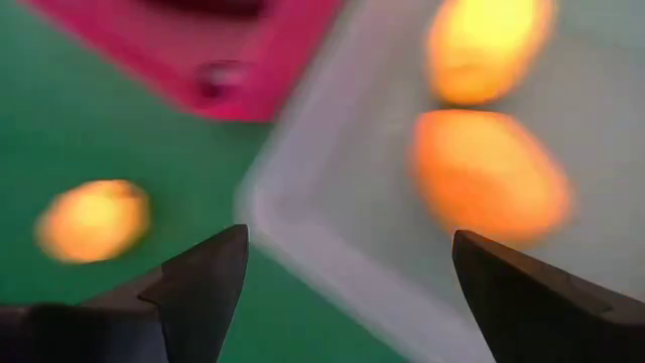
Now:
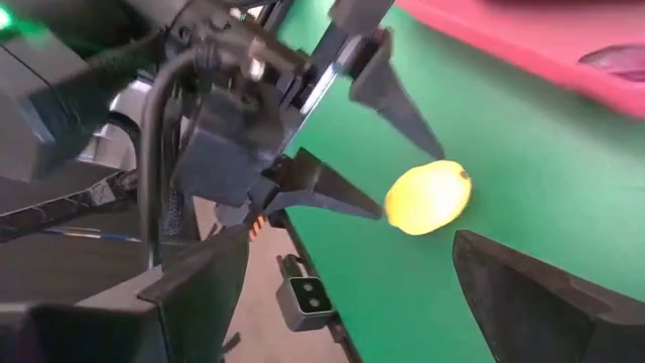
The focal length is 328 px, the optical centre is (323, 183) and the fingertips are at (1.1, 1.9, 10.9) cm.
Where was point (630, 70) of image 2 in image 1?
[234, 84]
